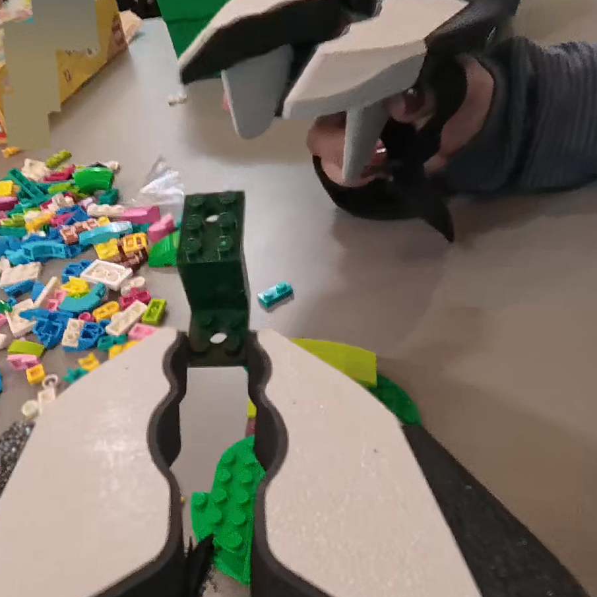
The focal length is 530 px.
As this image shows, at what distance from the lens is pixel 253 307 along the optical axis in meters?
0.27

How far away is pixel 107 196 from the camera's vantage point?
0.36 metres

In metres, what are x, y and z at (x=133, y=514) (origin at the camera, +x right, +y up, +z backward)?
(-0.024, -0.031, -0.070)

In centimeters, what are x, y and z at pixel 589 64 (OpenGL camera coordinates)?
(13.2, 10.7, -29.8)

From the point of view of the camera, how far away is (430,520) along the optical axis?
7.7 centimetres

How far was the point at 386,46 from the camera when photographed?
198 mm

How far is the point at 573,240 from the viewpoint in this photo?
28.2cm

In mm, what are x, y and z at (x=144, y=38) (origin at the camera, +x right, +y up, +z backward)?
(-201, 319, -692)

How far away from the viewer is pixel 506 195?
0.32 meters

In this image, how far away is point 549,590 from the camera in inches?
2.73

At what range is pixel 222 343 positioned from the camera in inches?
5.39

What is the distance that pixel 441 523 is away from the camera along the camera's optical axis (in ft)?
0.25
